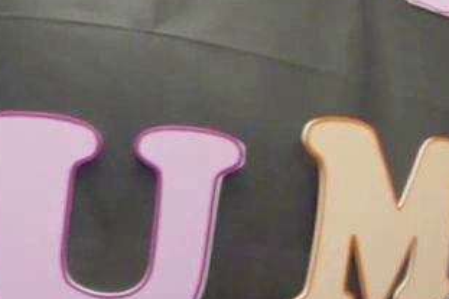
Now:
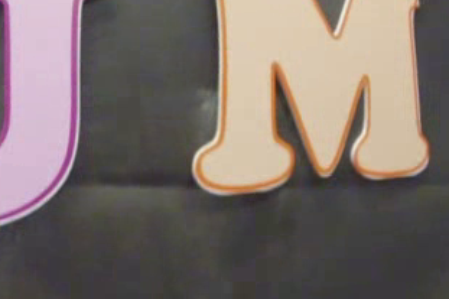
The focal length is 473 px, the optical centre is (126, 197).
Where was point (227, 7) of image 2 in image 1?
[326, 191]
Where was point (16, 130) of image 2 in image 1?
[156, 278]
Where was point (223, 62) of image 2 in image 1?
[316, 235]
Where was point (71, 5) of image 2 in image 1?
[212, 182]
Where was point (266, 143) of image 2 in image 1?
[337, 295]
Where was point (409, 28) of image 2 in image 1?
out of view
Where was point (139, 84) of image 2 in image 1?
[252, 244]
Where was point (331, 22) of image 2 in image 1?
[398, 194]
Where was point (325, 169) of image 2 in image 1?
out of view
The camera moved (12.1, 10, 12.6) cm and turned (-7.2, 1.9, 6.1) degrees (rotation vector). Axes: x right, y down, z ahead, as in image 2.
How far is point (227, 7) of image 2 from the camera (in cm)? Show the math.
Same point in image 1: (326, 191)
Lens distortion: too large to triangulate
Estimated depth ≈ 42.5 cm
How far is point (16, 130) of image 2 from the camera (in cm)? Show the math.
Same point in image 1: (156, 278)
Lens distortion: too large to triangulate
Estimated depth ≈ 41.0 cm
